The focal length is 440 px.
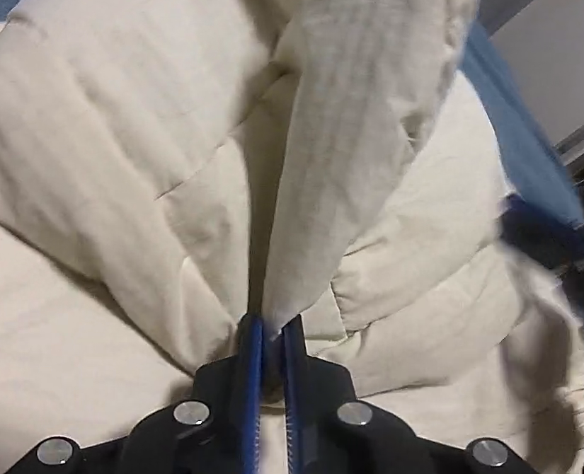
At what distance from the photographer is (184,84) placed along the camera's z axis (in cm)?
12.6

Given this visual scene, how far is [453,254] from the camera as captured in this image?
6.46 inches

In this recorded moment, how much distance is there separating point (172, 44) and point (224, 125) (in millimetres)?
32

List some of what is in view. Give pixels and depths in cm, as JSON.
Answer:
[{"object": "cream padded coat", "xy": [102, 154], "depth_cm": 10.9}]

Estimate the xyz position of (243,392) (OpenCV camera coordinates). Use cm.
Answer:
(-1.1, 3.5, 9.4)

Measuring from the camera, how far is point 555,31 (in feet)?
5.857

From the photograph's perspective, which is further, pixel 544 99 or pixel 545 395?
pixel 544 99

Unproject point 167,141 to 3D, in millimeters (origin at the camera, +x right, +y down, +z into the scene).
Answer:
(-36, -28, 121)

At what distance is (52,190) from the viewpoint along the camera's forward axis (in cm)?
10.4

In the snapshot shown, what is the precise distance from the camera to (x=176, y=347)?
0.391ft

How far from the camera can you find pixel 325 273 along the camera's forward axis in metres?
0.120

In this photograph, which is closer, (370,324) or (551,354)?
(370,324)

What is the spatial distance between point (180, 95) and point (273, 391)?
0.090 meters

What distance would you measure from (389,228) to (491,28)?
2.464m

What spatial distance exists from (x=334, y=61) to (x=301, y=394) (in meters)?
0.087

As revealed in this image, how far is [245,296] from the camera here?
126 millimetres

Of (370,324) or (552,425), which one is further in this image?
(552,425)

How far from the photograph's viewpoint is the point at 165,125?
12.2cm
